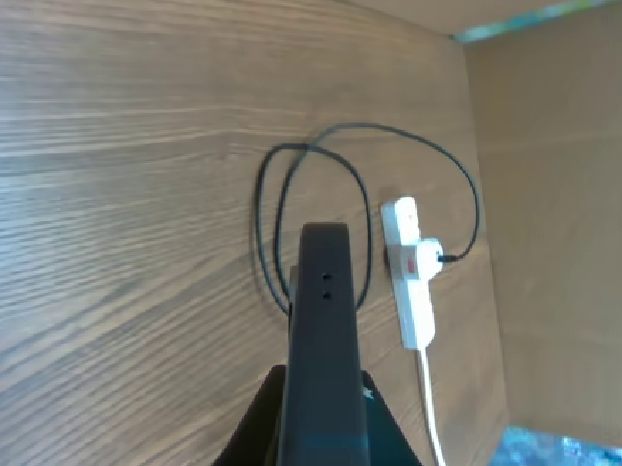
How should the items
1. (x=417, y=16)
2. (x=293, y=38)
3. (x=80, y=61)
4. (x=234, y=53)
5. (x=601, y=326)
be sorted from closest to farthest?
(x=80, y=61)
(x=234, y=53)
(x=293, y=38)
(x=417, y=16)
(x=601, y=326)

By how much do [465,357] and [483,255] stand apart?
0.697 feet

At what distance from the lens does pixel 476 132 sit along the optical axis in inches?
35.03

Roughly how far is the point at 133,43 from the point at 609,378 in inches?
36.97

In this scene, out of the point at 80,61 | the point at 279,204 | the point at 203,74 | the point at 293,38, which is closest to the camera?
the point at 80,61

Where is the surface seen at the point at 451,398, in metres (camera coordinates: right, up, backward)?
(0.229, -0.270, -0.745)

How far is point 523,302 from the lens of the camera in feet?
2.961

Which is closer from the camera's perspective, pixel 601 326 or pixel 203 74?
pixel 203 74

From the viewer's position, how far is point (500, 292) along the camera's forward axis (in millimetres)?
928

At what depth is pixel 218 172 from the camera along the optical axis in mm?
400

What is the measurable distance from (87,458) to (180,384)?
7.8 cm

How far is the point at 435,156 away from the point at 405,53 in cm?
17.0

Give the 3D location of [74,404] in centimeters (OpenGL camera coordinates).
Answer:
(-15.1, -11.0, -29.9)

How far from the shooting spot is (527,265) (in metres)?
0.882

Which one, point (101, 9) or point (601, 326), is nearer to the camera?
point (101, 9)

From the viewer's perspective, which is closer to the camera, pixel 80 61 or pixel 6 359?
pixel 6 359

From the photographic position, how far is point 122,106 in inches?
13.15

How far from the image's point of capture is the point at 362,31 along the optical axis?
1.947ft

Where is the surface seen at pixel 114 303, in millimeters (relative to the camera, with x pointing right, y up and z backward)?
(-136, -49, -323)

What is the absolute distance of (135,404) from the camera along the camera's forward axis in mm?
331

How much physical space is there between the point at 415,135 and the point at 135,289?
498 mm

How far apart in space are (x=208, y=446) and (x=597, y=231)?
74.5cm

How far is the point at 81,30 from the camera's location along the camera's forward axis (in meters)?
0.314
